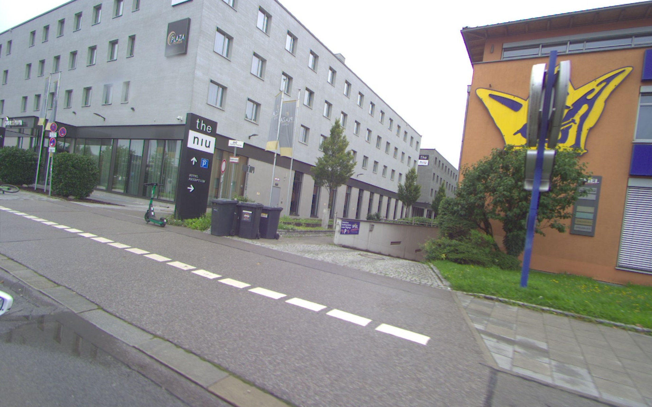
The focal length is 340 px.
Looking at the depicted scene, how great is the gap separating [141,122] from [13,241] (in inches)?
701

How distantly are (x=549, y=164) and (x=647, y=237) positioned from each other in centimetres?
813

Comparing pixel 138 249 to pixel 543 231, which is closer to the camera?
pixel 138 249

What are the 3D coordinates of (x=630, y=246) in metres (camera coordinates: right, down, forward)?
(10.35, 1.13, 11.44)

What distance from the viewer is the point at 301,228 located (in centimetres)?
1473

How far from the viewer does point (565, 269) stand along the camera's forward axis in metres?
12.3

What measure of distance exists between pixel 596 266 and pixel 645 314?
750 cm

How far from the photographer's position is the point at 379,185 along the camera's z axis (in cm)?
4463

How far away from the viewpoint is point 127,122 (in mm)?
22951

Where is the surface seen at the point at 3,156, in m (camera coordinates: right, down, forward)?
(-19.92, -3.30, 20.62)

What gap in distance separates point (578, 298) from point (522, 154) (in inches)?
209

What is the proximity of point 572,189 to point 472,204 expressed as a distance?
9.25 feet

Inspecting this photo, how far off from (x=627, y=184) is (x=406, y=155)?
41677mm

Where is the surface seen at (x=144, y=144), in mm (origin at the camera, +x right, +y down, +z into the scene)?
(-11991, -4268, 21959)

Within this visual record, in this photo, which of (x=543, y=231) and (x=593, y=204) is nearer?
(x=543, y=231)

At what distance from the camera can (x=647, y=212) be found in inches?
444

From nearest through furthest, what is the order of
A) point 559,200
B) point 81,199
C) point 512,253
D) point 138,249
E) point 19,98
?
point 138,249, point 559,200, point 512,253, point 81,199, point 19,98

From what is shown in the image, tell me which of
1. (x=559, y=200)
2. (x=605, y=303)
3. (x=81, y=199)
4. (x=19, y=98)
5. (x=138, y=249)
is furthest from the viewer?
(x=19, y=98)

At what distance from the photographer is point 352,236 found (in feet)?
44.0

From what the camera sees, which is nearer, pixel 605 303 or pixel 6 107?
pixel 605 303

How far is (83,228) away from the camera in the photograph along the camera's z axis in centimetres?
867

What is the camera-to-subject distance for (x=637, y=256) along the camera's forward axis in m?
11.3

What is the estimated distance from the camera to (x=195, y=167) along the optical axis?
11542 millimetres
